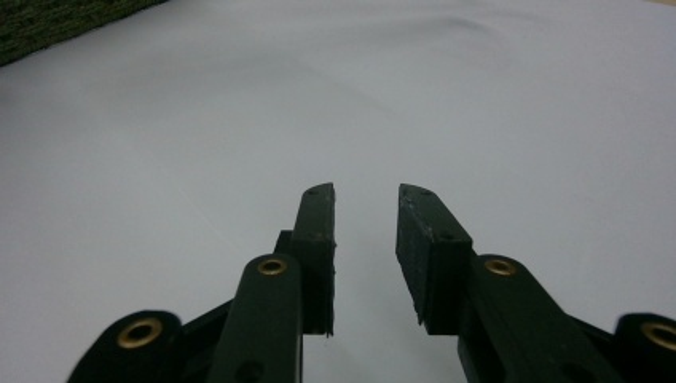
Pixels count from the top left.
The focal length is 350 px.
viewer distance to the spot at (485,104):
236 millimetres
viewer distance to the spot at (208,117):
254 millimetres
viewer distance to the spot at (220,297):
168 millimetres
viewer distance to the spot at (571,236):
171 millimetres
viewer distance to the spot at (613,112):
220 millimetres
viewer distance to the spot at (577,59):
256 millimetres
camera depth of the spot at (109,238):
196 millimetres
